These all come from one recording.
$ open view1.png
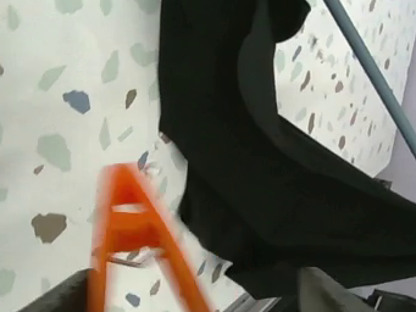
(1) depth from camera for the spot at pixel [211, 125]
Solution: Around 0.266 m
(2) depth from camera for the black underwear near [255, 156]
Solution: Around 0.270 m
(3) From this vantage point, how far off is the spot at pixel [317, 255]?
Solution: Around 0.282 m
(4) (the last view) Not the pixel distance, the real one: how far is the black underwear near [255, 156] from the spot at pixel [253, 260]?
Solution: Around 0.085 m
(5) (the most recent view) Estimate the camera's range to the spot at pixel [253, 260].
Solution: Around 0.318 m
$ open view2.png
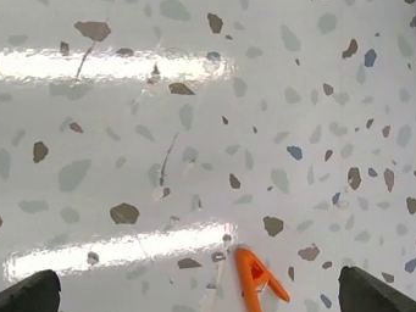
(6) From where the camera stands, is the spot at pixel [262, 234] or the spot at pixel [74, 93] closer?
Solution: The spot at pixel [74, 93]
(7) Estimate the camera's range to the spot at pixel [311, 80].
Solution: Around 0.367 m
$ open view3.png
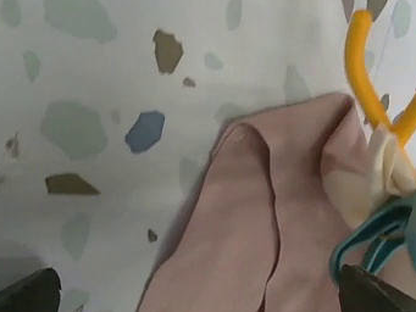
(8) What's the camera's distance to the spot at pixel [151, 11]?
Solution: Around 0.148 m
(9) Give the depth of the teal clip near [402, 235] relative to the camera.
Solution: Around 0.150 m
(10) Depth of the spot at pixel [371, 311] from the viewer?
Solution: Around 0.114 m
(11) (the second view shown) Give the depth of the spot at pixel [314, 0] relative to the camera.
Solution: Around 0.365 m
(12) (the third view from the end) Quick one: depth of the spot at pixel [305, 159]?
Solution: Around 0.265 m
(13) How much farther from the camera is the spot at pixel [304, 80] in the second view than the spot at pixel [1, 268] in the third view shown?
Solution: 0.219 m
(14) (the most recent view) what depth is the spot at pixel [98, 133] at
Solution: Around 0.150 m
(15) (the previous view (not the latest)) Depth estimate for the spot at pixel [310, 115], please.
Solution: Around 0.368 m
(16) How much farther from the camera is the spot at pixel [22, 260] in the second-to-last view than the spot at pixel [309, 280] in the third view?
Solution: 0.041 m
